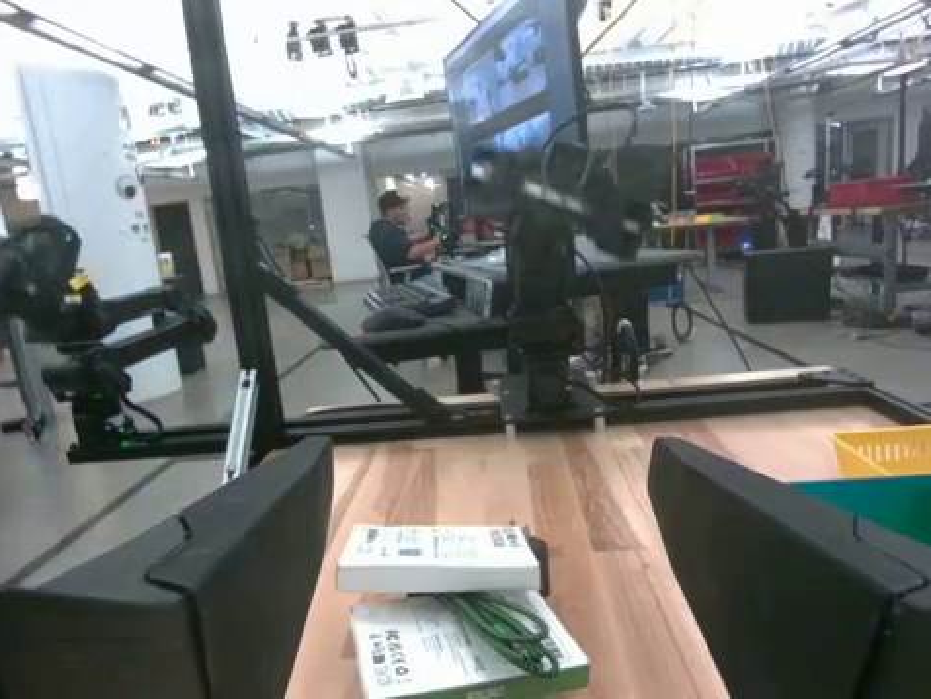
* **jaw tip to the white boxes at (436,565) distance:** 26.9 centimeters
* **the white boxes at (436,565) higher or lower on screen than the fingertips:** lower
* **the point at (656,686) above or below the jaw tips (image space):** below
